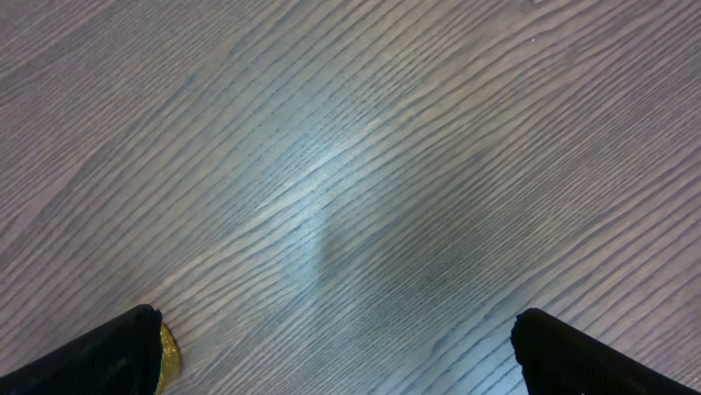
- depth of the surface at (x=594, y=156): 10 in
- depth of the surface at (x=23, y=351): 11 in
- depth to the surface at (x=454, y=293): 11 in
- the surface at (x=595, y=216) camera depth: 10 in
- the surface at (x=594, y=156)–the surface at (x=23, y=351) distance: 19 in
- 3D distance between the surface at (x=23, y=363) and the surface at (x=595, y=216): 18 in
